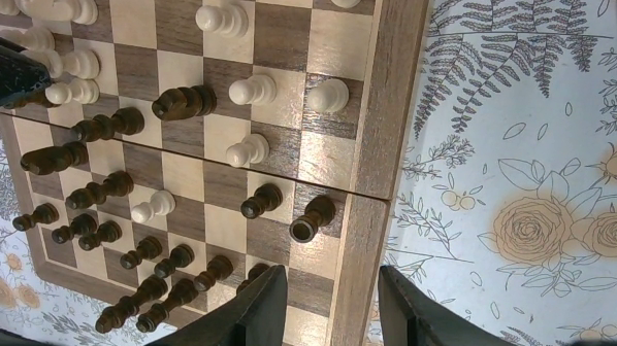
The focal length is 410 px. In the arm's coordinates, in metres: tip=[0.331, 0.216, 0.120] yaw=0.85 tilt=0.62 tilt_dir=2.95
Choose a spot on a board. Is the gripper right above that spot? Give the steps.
Board: pixel (303, 40)
Spot straight below the gripper: (382, 211)
Offset right in the picture: about -0.042 m
Offset up in the picture: about 0.087 m
Picture right, in the arm's axes = (cos(yaw), sin(yaw)) = (cos(0.85), sin(0.85)) = (0.660, 0.751)
Picture up, in the arm's axes = (-sin(yaw), cos(yaw)) = (-0.751, 0.660)
Move = offset right * picture right + offset up * picture up = -0.042 * (0.660, 0.751) + 0.087 * (-0.751, 0.660) = (-0.093, 0.026) m
Target = tip + move = (0.331, 0.216) + (-0.093, 0.026) = (0.238, 0.242) m
Length of the move = sqrt((-0.093)^2 + 0.026^2) = 0.097 m
Lined up (within 0.02 m)? 0.097 >= 0.02, so no
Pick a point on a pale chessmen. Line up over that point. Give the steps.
Pale chessmen: pixel (161, 204)
Spot straight below the gripper: (382, 211)
Offset right in the picture: about -0.141 m
Offset up in the picture: about -0.006 m
Picture right, in the arm's axes = (cos(yaw), sin(yaw)) = (cos(0.85), sin(0.85)) = (0.660, 0.751)
Picture up, in the arm's axes = (-sin(yaw), cos(yaw)) = (-0.751, 0.660)
Move = offset right * picture right + offset up * picture up = -0.141 * (0.660, 0.751) + (-0.006) * (-0.751, 0.660) = (-0.089, -0.110) m
Target = tip + move = (0.331, 0.216) + (-0.089, -0.110) = (0.242, 0.106) m
Length of the move = sqrt((-0.089)^2 + (-0.110)^2) = 0.141 m
Lined up already (within 0.02 m)? 0.141 >= 0.02, so no
